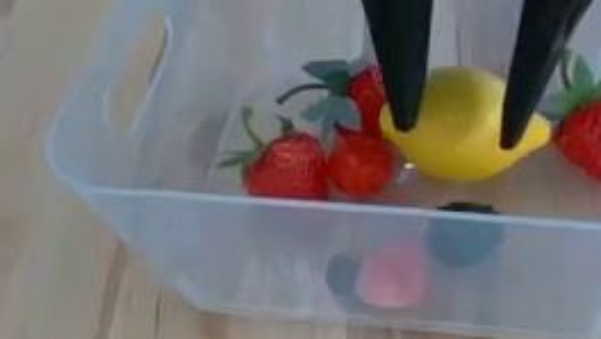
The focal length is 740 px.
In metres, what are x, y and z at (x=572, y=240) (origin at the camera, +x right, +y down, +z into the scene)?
(0.074, 0.019, 0.193)

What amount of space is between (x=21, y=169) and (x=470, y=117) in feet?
0.639

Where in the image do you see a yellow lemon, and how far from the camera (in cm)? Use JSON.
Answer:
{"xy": [470, 121], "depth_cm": 26.4}

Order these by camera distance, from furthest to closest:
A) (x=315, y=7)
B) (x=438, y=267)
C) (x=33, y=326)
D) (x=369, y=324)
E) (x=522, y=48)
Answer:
(x=315, y=7) → (x=33, y=326) → (x=369, y=324) → (x=522, y=48) → (x=438, y=267)

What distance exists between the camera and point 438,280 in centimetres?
22.6

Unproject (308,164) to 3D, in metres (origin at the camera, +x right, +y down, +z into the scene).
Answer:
(0.004, -0.001, 0.284)

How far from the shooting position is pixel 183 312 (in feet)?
0.927

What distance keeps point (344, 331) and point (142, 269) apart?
8.5 centimetres

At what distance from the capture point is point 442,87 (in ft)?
0.895

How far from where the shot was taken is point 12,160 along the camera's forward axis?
348mm

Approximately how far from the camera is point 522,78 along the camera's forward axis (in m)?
0.244

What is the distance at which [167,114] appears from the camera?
318mm

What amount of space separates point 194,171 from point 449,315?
13.1 cm

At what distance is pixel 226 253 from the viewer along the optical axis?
0.239m

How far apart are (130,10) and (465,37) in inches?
6.09

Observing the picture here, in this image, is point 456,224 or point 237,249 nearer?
point 456,224

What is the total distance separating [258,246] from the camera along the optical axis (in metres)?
0.231

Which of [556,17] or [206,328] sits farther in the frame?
[206,328]
